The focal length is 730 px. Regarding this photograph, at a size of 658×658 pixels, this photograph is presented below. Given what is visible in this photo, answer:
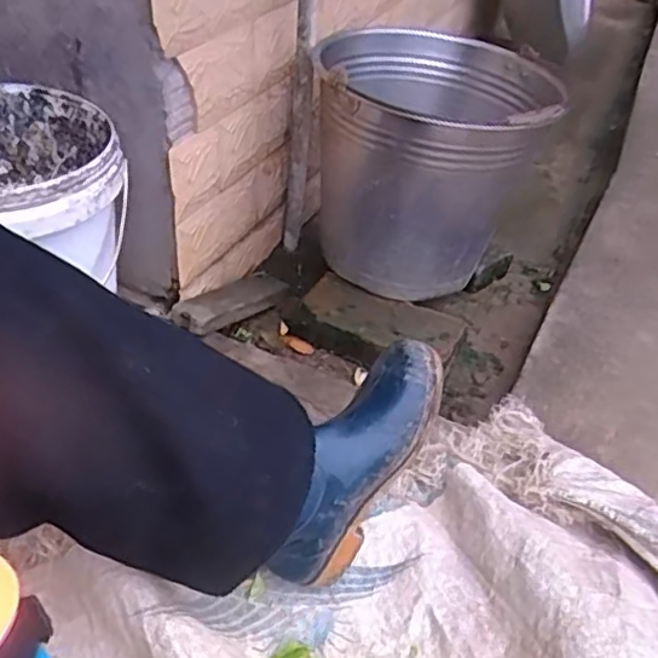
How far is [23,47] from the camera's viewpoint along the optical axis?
78.4 cm

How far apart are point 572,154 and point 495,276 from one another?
1.480 feet

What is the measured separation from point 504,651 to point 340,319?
0.47m

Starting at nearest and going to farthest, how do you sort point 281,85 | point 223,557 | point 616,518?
point 223,557, point 616,518, point 281,85

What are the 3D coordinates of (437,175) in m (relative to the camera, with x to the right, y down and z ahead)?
(0.123, -0.174, 0.833)

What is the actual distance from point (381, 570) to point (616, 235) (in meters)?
0.70

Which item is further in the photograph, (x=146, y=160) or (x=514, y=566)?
(x=146, y=160)

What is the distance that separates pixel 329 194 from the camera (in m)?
0.94

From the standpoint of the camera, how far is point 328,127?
2.872ft

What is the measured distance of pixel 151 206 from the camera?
83.2 centimetres

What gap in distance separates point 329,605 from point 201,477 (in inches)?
9.10

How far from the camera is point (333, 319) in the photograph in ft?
3.11

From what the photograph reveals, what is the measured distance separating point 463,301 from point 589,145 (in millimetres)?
578

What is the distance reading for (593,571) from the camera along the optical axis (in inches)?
24.61

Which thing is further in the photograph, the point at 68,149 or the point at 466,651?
the point at 68,149

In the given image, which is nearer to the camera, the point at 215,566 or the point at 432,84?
the point at 215,566

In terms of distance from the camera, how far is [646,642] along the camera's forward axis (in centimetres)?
56.2

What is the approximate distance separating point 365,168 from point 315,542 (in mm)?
461

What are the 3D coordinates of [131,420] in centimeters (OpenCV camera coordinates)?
(-12.2, 5.6, 44.1)

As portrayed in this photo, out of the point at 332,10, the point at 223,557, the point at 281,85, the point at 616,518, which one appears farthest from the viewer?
the point at 332,10

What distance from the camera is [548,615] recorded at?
0.57 meters

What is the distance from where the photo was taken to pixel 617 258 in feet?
3.50

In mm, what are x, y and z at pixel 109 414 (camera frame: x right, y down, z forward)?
(-132, 51, 433)
